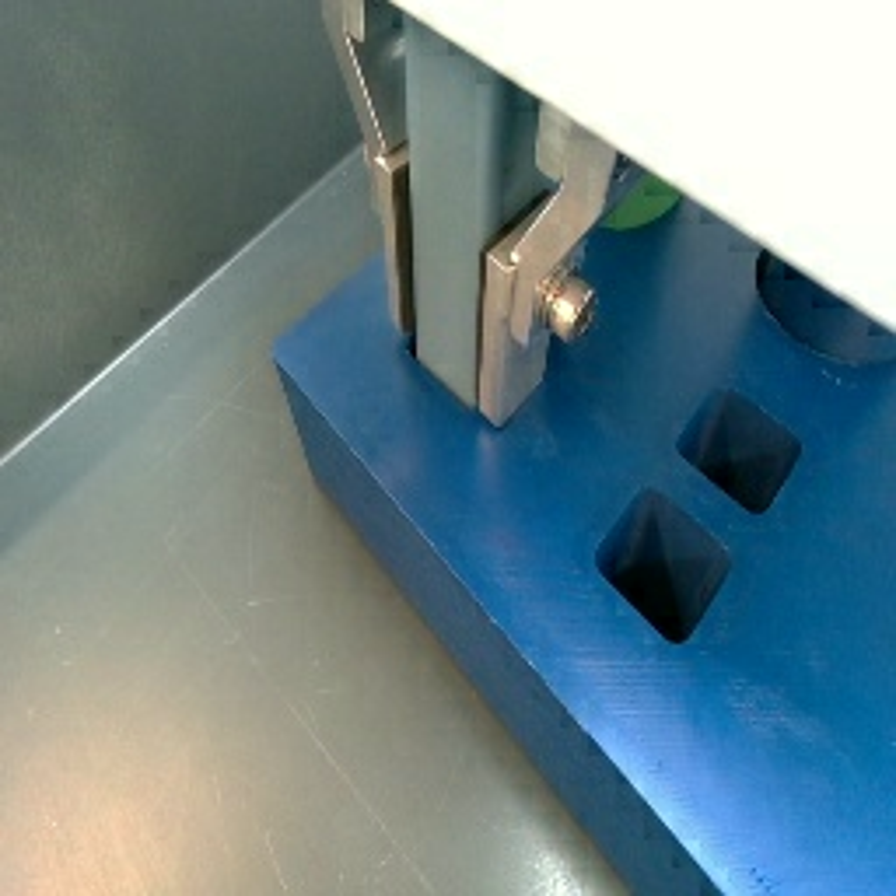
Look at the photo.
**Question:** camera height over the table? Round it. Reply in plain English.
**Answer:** The lens's height over the table is 6 inches.

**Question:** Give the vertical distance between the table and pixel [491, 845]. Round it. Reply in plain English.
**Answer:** Measured up from the table, pixel [491, 845] is at 0 inches.

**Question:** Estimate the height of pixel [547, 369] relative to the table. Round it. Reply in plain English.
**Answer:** Pixel [547, 369] is 2 inches above the table.

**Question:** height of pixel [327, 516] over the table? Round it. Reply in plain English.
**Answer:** Relative to the table, the height of pixel [327, 516] is 0 inches.

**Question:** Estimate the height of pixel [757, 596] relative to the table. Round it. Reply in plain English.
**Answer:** Measured up from the table, pixel [757, 596] is at 2 inches.

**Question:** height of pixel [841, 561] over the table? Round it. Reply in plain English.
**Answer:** Pixel [841, 561] is 2 inches above the table.

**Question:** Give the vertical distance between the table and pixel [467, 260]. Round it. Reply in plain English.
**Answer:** Pixel [467, 260] is 3 inches above the table.

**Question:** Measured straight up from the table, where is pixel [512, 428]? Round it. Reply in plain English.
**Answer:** Relative to the table, the height of pixel [512, 428] is 2 inches.

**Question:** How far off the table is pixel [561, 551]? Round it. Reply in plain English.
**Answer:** Pixel [561, 551] is 2 inches above the table.

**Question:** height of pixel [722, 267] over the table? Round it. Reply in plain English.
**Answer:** Measured up from the table, pixel [722, 267] is at 2 inches.

